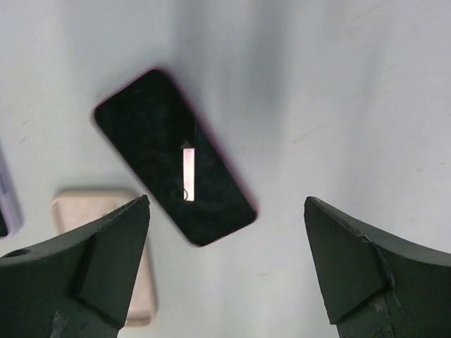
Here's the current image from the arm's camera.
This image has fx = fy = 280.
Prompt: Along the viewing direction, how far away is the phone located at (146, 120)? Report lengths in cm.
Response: 20

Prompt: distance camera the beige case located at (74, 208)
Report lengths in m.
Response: 0.24

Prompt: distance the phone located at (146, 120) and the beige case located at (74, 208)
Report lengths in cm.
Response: 11

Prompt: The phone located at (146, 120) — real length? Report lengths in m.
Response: 0.14

